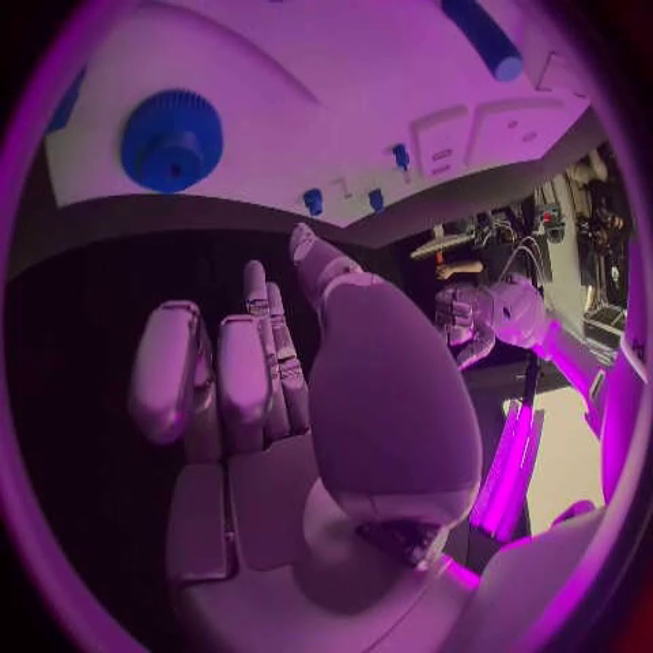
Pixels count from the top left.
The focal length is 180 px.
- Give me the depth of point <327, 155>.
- 13.5 centimetres or so.
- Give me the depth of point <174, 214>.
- 13.1 centimetres or so.
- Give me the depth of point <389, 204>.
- 28.0 centimetres or so.
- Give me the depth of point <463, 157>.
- 14.3 centimetres or so.
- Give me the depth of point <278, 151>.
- 11.4 centimetres or so.
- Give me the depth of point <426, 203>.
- 30.2 centimetres or so.
